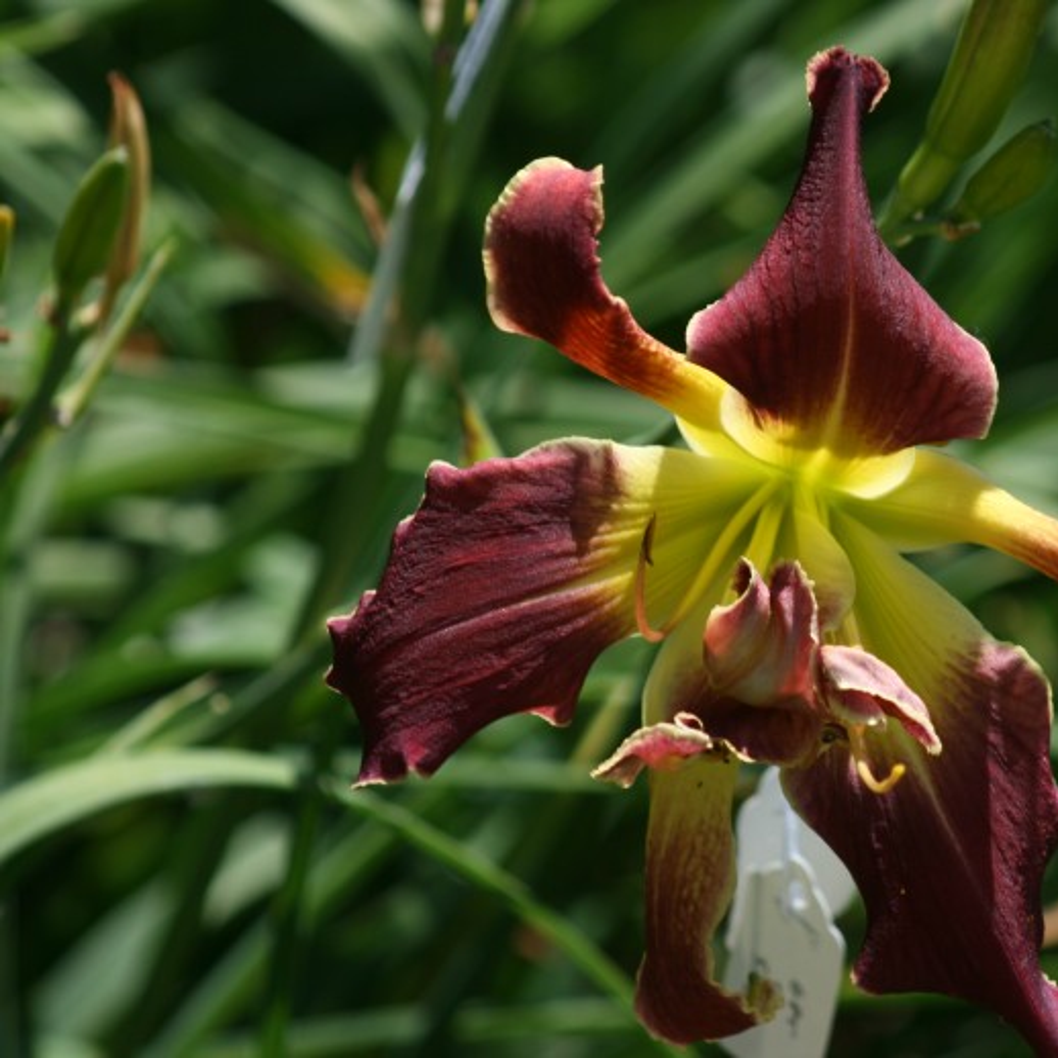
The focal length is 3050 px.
Q: Camera distance of the flower bud @ column 135, row 186? In inches, please. No need to be exact.
A: 23 in.
Q: the depth at the twisted petal @ column 511, row 593? In inches, please. No need to be exact.
A: 19 in.
Q: Is the spot at pixel column 399, row 679 less than 10 in out from the lens? Return a boolean.
A: False
Q: distance from camera to the dark maroon petal @ column 842, row 307? In inches, please. No need to be exact.
A: 19 in.
Q: Distance of the plastic tag @ column 783, row 842 from the lens? In inches, please. No need to be exact.
A: 21 in.
